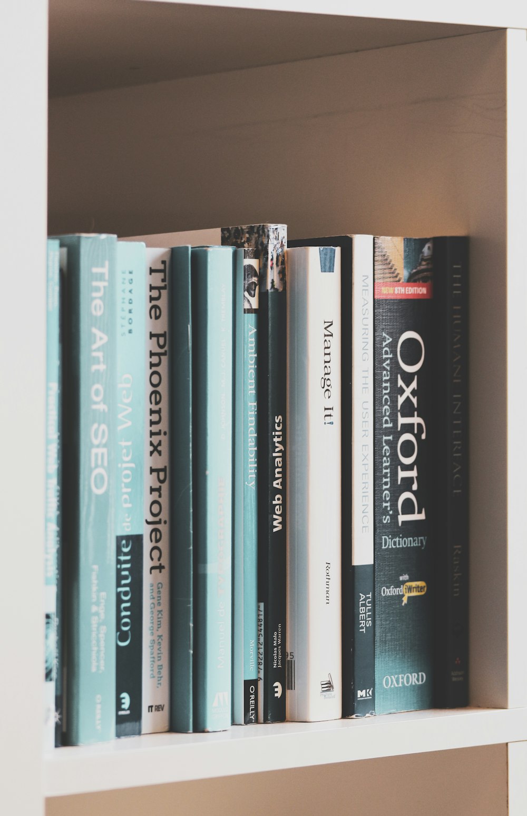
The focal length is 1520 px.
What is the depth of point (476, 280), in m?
0.78
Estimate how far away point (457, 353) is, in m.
0.78
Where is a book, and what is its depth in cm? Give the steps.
Location: (88, 484)
Opposite edges: (88, 235), (88, 741)
Size in pixels = 741 - 235 = 506 px
Actual size ≈ 23.0 cm
Depth = focal length · actual size / size in pixels = 1520 · 23.0 / 506 = 69.1 cm
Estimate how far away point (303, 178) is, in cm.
87.3
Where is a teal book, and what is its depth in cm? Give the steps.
Location: (52, 504)
Opposite edges: (52, 238), (52, 744)
Size in pixels = 744 - 238 = 506 px
Actual size ≈ 22.7 cm
Depth = focal length · actual size / size in pixels = 1520 · 22.7 / 506 = 68.2 cm
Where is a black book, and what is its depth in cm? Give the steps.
Location: (452, 469)
Opposite edges: (449, 707), (452, 237)
Size in pixels = √((452 - 449)² + (707 - 237)²) = 470 px
Actual size ≈ 24.1 cm
Depth = focal length · actual size / size in pixels = 1520 · 24.1 / 470 = 77.9 cm
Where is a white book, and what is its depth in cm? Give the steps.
Location: (158, 498)
Opposite edges: (154, 730), (158, 250)
Size in pixels = √((158 - 154)² + (730 - 250)²) = 480 px
Actual size ≈ 22.8 cm
Depth = focal length · actual size / size in pixels = 1520 · 22.8 / 480 = 72.2 cm
